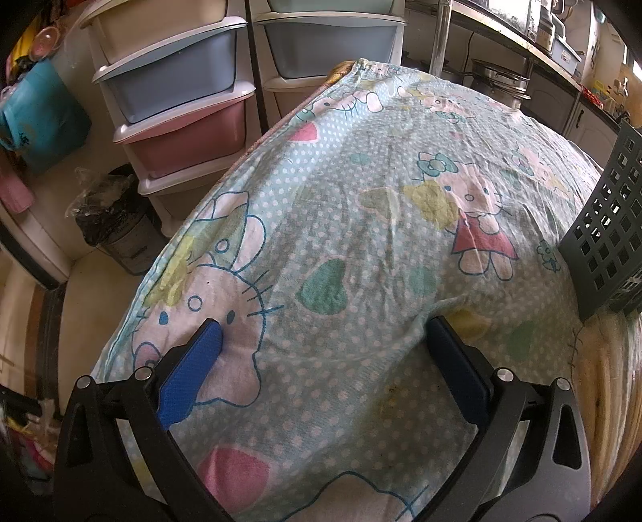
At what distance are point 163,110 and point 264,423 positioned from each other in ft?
1.895

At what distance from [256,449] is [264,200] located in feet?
0.422

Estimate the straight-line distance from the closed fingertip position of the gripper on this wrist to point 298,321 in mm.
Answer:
30

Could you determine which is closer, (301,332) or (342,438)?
(342,438)

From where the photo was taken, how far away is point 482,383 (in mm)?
60

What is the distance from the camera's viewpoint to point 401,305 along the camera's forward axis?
10.6 centimetres

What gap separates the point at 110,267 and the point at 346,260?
3.745 ft

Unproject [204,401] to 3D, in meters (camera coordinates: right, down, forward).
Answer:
(-0.048, 0.060, 0.081)

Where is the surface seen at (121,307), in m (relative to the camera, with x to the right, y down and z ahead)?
(-0.745, 0.193, 0.694)

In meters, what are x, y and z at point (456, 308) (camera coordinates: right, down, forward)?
(0.065, 0.025, 0.104)

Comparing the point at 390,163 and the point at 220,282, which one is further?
the point at 390,163

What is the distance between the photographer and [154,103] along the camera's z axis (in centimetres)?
35.8

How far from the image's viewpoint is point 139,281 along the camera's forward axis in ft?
2.489

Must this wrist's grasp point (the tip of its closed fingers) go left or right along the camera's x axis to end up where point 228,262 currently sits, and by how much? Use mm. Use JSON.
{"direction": "left", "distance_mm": 46}

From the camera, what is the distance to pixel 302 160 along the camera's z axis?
0.163 meters

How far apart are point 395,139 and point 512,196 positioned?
0.371ft

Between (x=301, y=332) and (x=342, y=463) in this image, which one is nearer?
(x=342, y=463)

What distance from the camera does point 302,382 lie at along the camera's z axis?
87 millimetres

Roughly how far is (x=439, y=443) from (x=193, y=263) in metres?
0.145

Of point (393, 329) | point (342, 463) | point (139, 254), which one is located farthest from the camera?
point (139, 254)

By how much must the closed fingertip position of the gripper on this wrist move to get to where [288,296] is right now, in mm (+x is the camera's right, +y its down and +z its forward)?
(-14, -17, -21)

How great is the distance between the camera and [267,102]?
1.577 ft

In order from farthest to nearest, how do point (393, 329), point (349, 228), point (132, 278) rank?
1. point (132, 278)
2. point (349, 228)
3. point (393, 329)

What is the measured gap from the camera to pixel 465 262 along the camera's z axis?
0.118 metres

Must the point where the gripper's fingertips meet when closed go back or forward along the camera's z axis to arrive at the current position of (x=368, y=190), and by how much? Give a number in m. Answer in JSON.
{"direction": "forward", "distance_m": 0.020}

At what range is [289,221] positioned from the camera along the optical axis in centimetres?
13.5

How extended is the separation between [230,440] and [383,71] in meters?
0.488
